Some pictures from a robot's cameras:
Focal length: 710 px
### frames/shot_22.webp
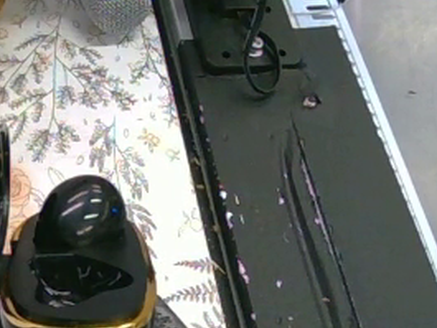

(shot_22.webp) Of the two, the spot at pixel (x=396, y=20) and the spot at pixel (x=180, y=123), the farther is the spot at pixel (x=396, y=20).
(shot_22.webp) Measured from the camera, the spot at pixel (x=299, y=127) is 487 millimetres away.
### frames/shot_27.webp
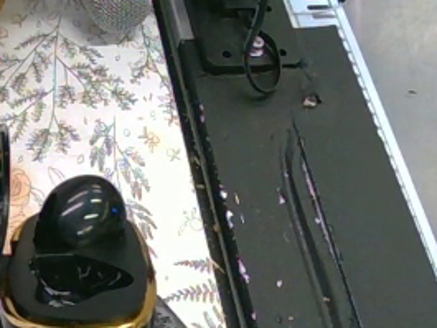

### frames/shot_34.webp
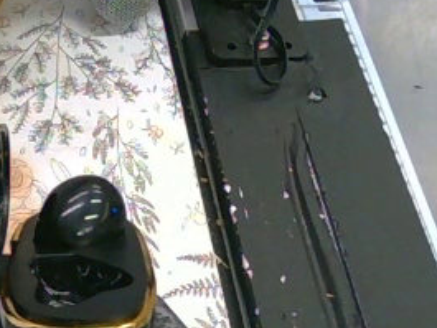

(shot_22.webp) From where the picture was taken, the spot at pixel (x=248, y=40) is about 502 millimetres away.
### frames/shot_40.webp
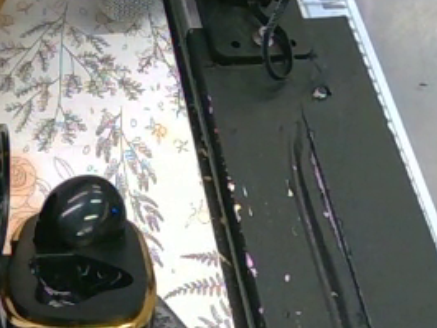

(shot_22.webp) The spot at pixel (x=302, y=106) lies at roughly 498 millimetres from the camera.
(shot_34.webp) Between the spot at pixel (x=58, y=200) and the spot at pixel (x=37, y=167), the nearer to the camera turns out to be the spot at pixel (x=58, y=200).
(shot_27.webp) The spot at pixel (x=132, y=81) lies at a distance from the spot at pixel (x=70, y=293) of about 383 millimetres.
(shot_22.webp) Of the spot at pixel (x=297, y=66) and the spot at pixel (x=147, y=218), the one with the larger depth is the spot at pixel (x=297, y=66).
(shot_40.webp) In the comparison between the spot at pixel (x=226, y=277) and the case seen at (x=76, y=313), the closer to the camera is the case seen at (x=76, y=313).
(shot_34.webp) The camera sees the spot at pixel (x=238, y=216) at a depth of 435 millimetres.
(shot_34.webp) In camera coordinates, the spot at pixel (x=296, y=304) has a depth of 414 millimetres.
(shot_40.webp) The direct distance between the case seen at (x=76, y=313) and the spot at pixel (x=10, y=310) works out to 10 millimetres.
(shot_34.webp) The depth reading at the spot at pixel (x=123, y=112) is 453 millimetres.
